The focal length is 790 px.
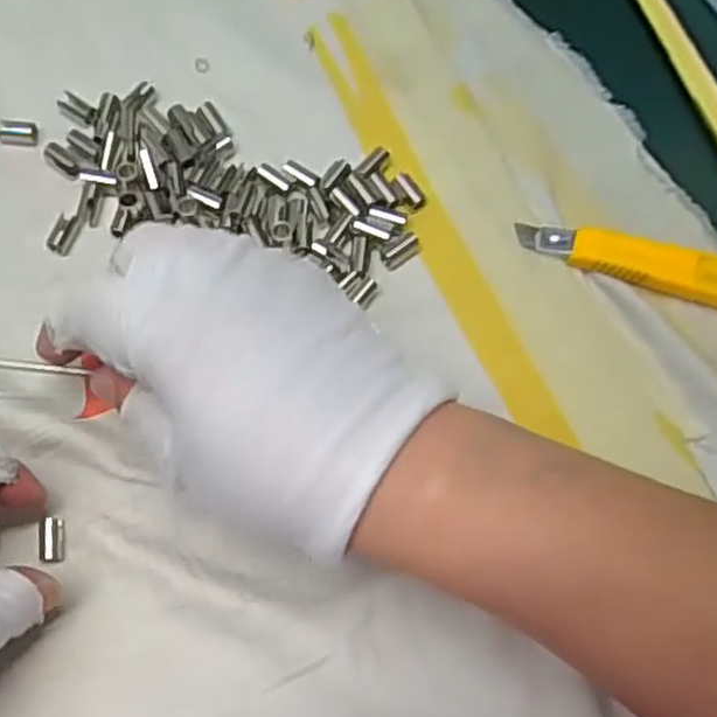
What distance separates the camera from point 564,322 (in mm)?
311

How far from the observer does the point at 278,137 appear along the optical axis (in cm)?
33.1

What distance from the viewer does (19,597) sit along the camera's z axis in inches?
8.98

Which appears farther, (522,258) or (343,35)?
(343,35)

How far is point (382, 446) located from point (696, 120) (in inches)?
8.67

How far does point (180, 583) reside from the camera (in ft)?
0.85

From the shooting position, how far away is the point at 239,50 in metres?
0.34

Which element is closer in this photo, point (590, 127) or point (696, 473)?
point (696, 473)

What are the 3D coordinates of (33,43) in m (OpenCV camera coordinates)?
(-0.135, -0.127, 0.340)

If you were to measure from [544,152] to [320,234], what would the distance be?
98mm

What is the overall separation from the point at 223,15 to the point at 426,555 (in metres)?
0.25

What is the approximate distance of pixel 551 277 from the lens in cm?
31.7

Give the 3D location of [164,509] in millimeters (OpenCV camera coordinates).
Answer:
(-70, 54, 274)

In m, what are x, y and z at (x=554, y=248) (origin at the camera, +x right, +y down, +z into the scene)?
(0.074, -0.040, 0.320)

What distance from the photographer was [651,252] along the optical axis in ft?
1.03

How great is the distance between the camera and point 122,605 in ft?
0.84

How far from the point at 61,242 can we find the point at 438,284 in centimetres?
14.6

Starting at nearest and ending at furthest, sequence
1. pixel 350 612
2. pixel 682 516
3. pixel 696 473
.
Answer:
pixel 682 516 < pixel 350 612 < pixel 696 473

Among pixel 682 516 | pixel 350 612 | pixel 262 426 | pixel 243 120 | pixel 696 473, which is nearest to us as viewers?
pixel 262 426

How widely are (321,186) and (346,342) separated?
113 millimetres

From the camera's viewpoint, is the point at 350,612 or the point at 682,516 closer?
the point at 682,516

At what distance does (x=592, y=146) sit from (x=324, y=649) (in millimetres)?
226

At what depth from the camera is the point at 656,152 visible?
0.34m
